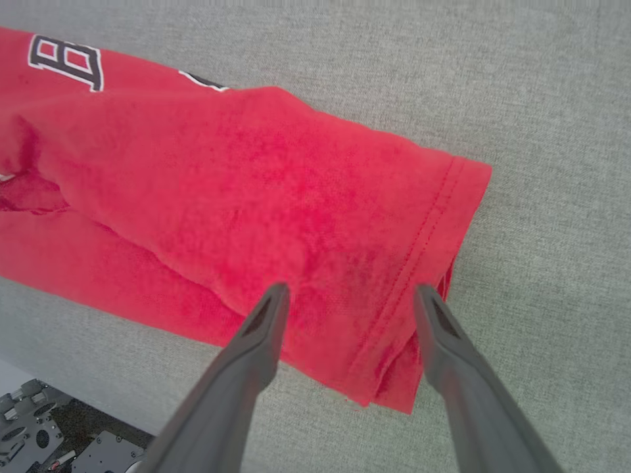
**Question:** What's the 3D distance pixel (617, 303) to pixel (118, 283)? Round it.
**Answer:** approx. 10in

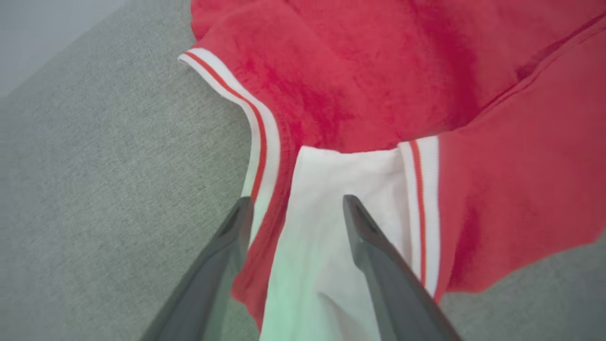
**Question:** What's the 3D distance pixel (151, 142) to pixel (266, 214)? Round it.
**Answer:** approx. 4in

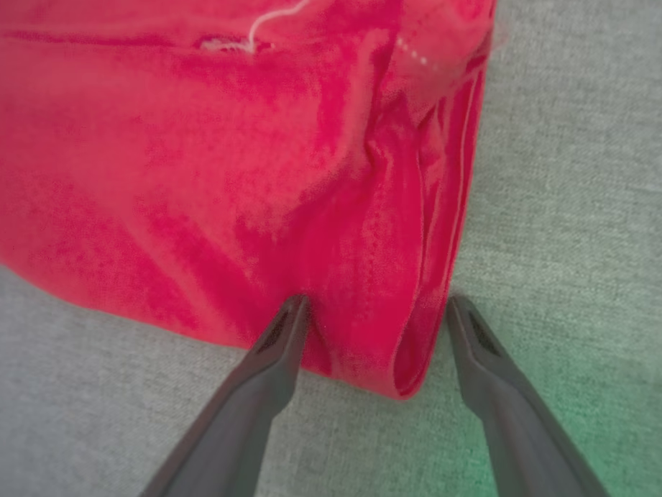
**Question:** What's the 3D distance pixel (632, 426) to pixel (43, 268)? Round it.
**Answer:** approx. 7in

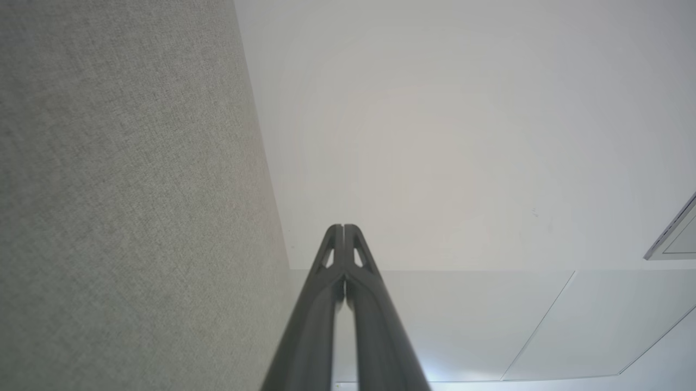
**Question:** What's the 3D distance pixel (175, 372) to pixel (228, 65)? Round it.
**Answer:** approx. 12in

